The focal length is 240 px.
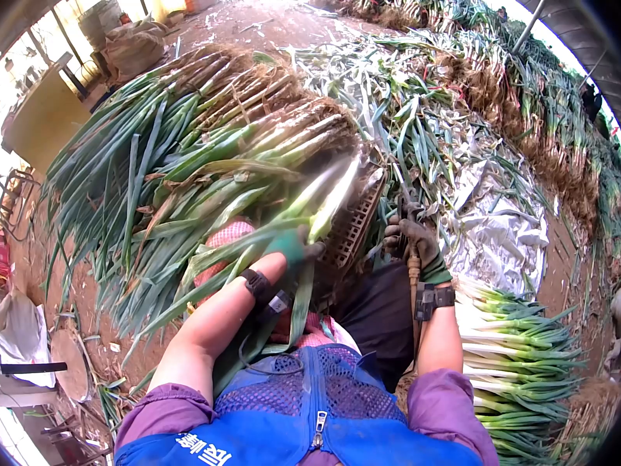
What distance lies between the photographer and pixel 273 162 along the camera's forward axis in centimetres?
57.0

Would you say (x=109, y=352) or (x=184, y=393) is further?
(x=109, y=352)

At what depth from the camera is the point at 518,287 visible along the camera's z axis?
35.33 inches

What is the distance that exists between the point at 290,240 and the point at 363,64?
1266mm

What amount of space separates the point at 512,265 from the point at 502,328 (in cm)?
50.8

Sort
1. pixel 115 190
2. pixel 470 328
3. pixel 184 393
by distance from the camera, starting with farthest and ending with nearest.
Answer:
pixel 470 328 > pixel 115 190 > pixel 184 393

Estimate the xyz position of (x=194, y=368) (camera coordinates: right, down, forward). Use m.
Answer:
(-0.148, 0.174, 0.245)

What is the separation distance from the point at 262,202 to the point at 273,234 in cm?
16.1

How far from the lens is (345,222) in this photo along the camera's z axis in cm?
69.9

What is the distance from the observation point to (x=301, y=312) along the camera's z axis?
433mm

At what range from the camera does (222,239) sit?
0.466 m

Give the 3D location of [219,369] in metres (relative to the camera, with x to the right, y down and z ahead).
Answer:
(-0.154, 0.233, 0.338)

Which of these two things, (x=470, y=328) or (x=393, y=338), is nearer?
(x=393, y=338)

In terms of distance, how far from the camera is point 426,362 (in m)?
0.345

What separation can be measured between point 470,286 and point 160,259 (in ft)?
3.748

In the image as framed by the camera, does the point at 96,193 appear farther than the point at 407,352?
Yes

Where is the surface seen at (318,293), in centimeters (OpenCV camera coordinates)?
(2.7, 21.2, 82.8)

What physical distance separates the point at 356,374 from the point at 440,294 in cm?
22.5

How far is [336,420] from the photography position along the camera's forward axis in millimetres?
193

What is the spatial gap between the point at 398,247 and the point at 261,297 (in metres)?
0.286

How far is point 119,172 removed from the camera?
1.647 ft

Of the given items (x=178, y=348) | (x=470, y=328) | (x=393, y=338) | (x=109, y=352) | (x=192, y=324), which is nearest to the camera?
(x=178, y=348)

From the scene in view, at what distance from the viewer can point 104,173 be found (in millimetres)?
492
